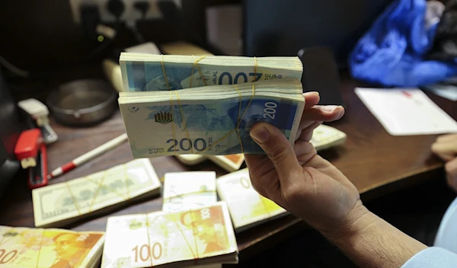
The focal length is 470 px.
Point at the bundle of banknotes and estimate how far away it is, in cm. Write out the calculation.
Location: (206, 102)
Edge pixels: (121, 108), (302, 96)
Apparent size = √((302 - 121)² + (108 - 96)²) = 181 px
Physical size ≈ 16.9 cm
Distance from the camera = focal length · physical size / apparent size = 470 · 16.9 / 181 = 43.9 cm
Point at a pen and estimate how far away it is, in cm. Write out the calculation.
Location: (88, 156)
Edge pixels: (48, 177), (126, 135)
Apparent size = √((126 - 48)² + (177 - 135)²) = 89 px
Physical size ≈ 11.0 cm
Distance from the camera = focal length · physical size / apparent size = 470 · 11.0 / 89 = 58.1 cm
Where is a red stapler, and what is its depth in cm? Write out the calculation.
Location: (33, 157)
Edge pixels: (27, 130), (38, 187)
Apparent size = √((38 - 27)² + (187 - 130)²) = 58 px
Physical size ≈ 6.9 cm
Distance from the camera = focal length · physical size / apparent size = 470 · 6.9 / 58 = 55.9 cm
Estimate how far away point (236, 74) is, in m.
0.437
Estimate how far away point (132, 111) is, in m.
0.432
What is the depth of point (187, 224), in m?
0.493
